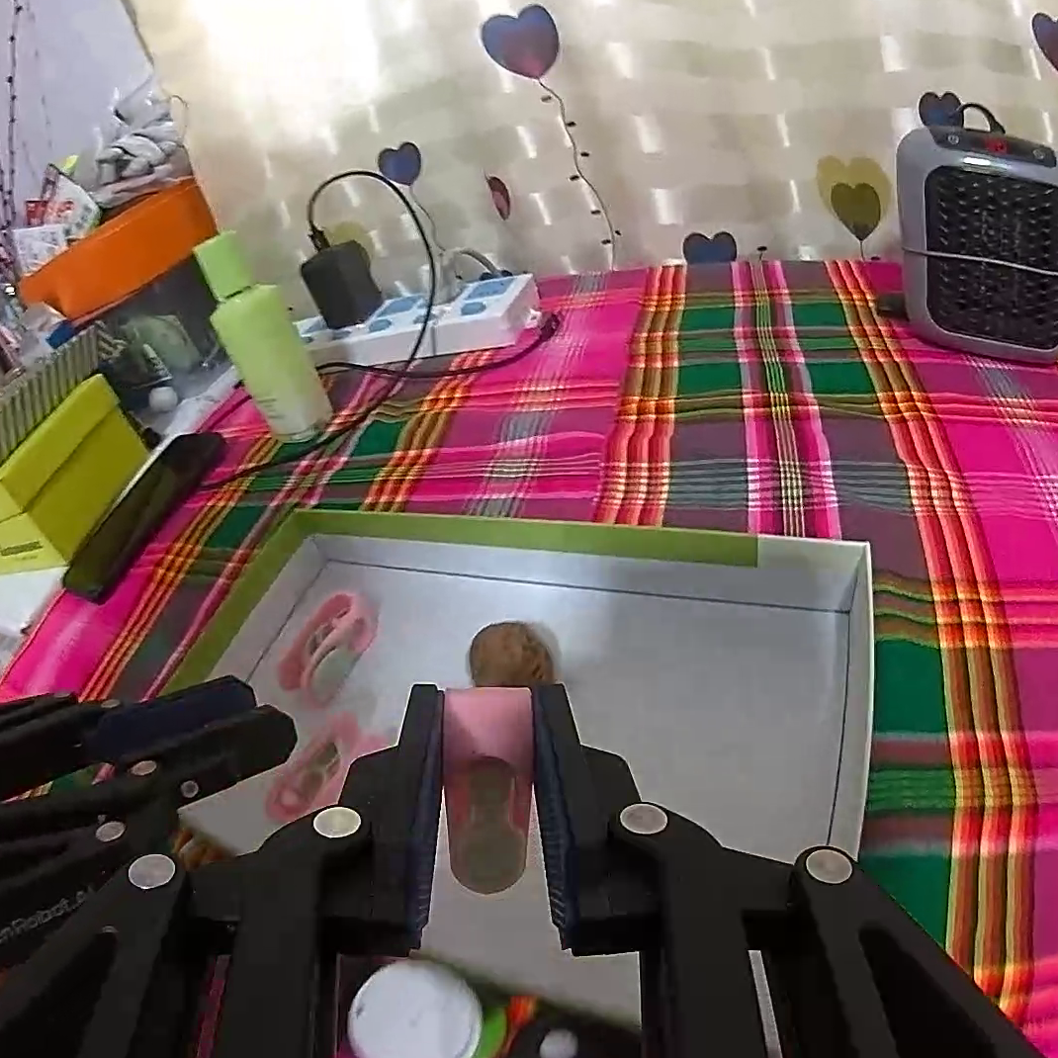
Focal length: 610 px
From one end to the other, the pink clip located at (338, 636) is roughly 45 mm.
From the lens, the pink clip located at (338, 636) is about 235 mm away.
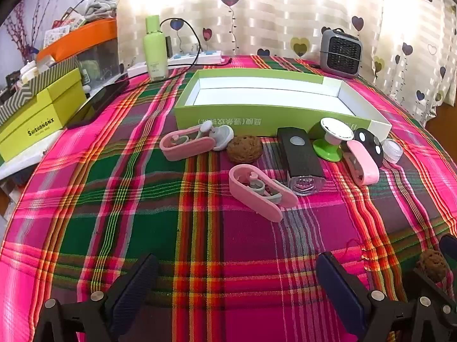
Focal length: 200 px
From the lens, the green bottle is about 274 mm away.
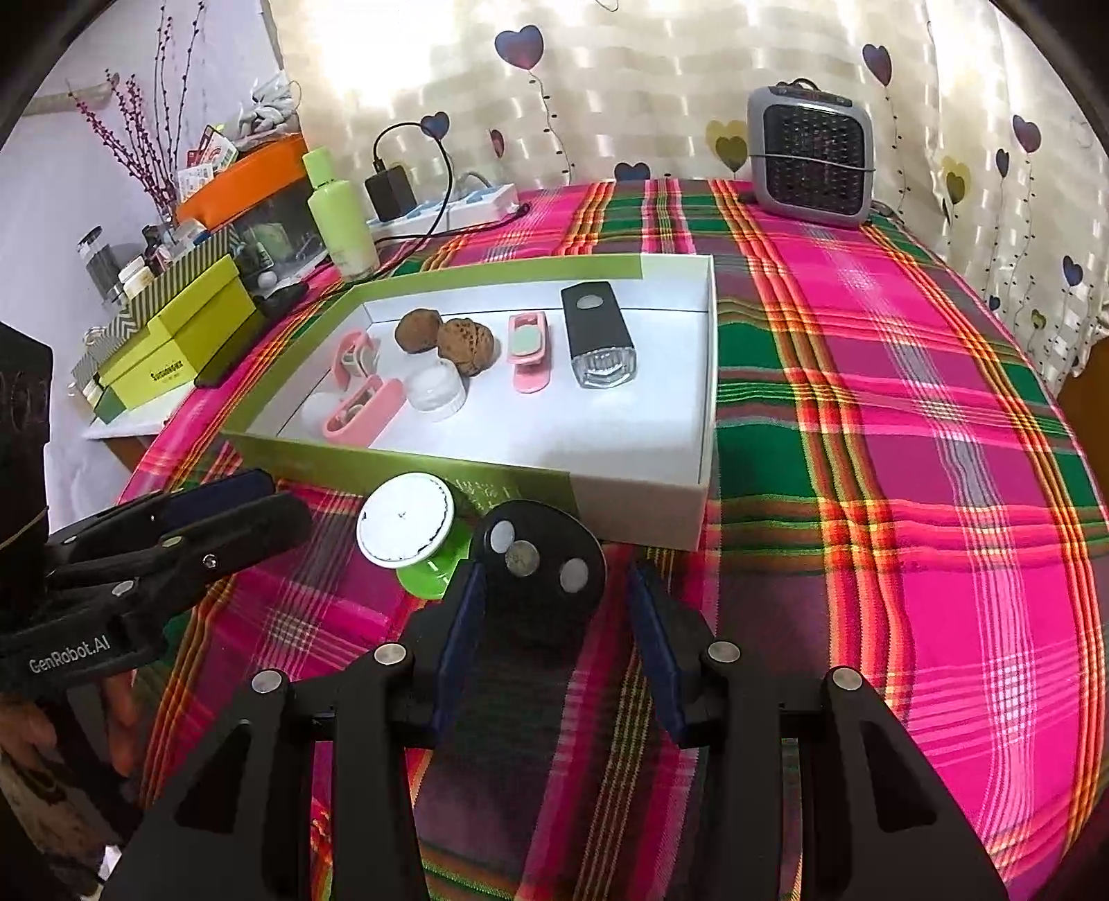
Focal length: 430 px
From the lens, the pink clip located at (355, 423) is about 185 mm away.
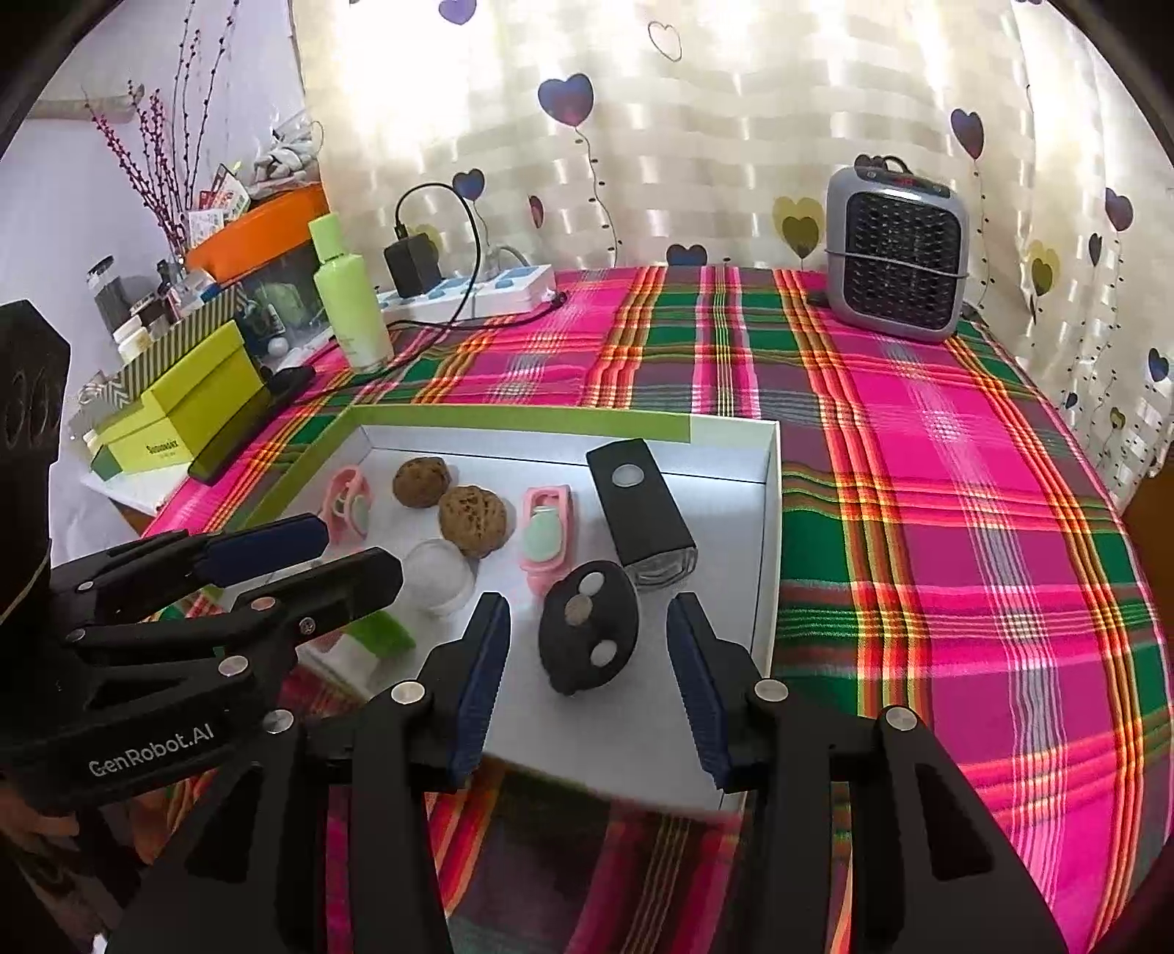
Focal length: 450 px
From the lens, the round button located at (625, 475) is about 181 mm away.
